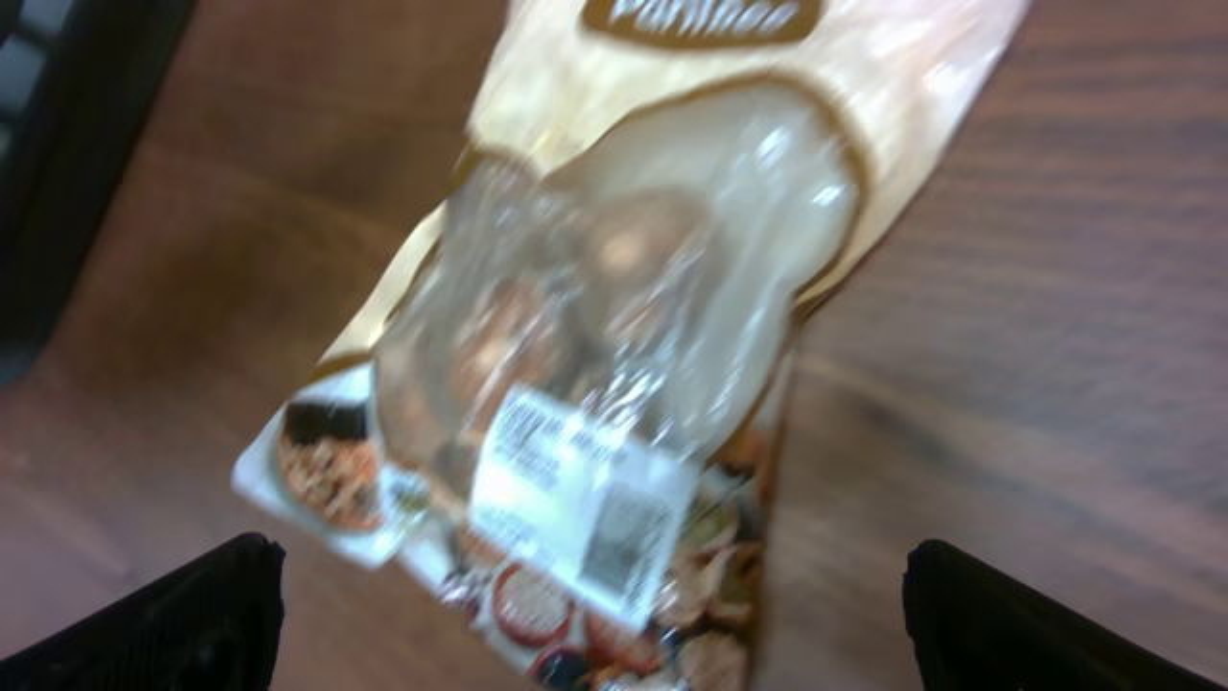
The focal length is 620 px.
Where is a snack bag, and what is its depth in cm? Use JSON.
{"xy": [710, 135], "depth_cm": 15.7}
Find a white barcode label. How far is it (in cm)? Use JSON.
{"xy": [582, 496], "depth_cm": 13.8}
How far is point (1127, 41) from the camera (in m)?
0.147
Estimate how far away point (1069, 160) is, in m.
0.147
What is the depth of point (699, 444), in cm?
13.4
